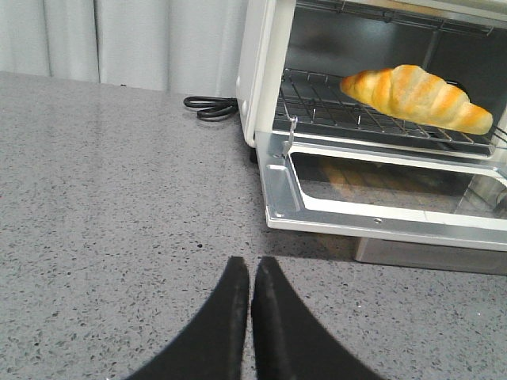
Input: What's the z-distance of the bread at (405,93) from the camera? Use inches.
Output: I'd say 15.3 in.
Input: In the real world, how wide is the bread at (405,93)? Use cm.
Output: 5.3 cm or so.
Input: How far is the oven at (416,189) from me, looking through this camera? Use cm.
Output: I'd estimate 43.5 cm.
